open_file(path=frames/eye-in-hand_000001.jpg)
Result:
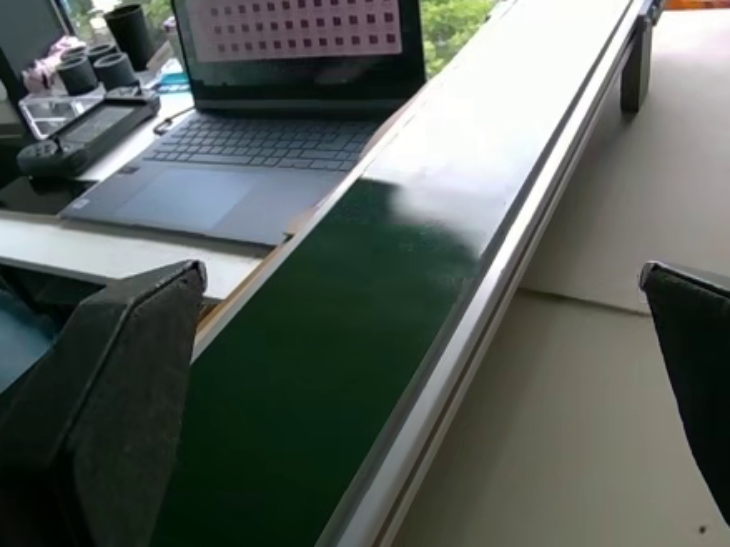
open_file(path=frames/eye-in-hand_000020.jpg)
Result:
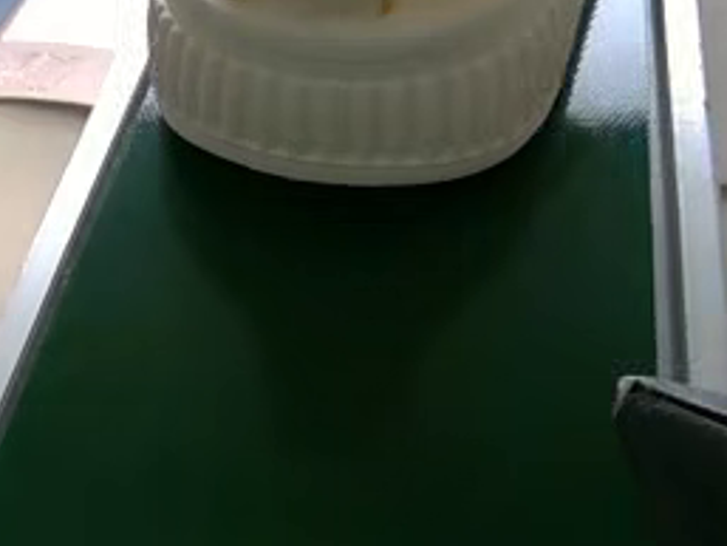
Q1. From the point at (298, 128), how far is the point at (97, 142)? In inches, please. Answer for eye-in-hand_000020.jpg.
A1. 1.9 inches

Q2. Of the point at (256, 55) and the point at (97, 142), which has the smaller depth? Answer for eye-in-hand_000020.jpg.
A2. the point at (256, 55)

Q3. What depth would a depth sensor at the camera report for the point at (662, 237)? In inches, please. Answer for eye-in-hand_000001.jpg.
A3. 13.3 inches

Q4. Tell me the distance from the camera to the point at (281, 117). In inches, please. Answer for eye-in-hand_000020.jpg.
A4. 7.5 inches

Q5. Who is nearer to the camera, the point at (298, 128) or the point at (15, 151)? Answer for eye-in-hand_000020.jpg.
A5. the point at (298, 128)

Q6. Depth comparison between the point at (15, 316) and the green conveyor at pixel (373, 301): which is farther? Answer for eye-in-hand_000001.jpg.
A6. the point at (15, 316)

